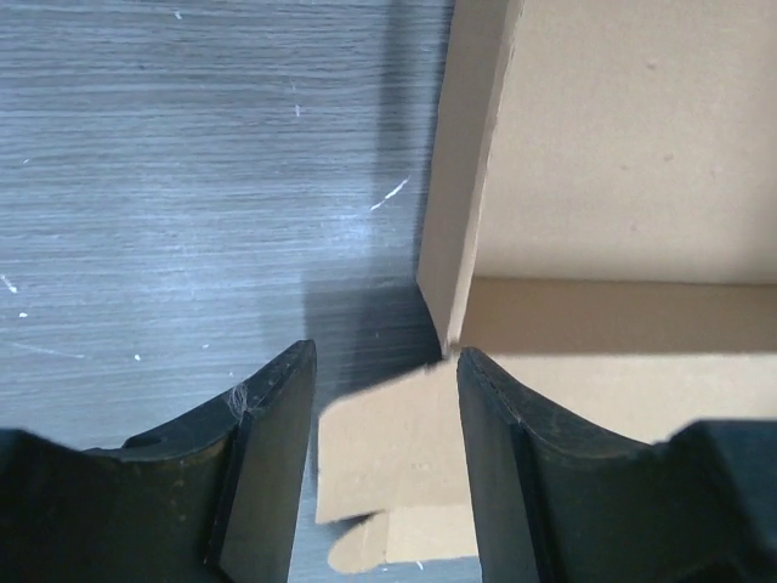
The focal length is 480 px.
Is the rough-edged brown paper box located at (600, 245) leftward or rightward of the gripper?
right

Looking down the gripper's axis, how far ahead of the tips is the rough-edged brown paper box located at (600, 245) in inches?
3.9

